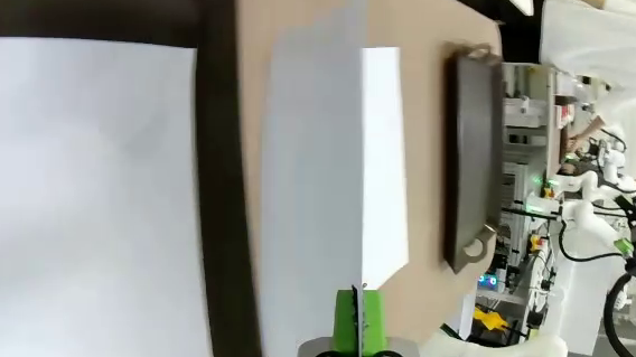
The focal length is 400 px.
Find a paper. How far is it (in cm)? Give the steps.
Position in the image: (385, 232)
Edge pixels: (385, 281), (386, 48)
Size in the image = sqrt((386 - 385)^2 + (281 - 48)^2) = 233 px
True size: about 30.1 cm
Distance = focal length * true size / size in the image = 400 * 30.1 / 233 = 51.7 cm
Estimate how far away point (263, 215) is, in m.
0.327
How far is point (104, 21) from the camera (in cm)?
19.5
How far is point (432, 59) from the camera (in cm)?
57.9
